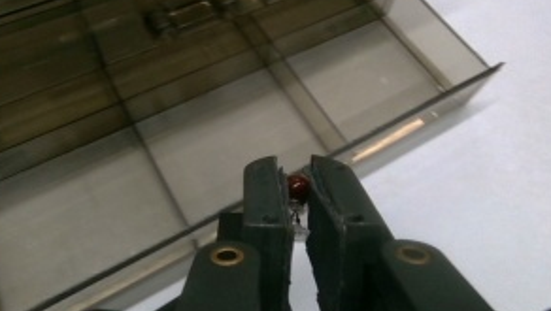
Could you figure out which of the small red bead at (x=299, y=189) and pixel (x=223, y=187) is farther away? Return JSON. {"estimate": "pixel (x=223, y=187)"}
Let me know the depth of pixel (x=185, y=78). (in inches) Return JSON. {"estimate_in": 6.9}
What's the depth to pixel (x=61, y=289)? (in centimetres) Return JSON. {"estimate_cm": 14.6}
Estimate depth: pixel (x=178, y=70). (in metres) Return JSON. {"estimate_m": 0.170}
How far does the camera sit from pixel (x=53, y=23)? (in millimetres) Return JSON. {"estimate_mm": 126}
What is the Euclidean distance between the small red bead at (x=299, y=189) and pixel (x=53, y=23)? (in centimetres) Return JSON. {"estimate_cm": 9.6}
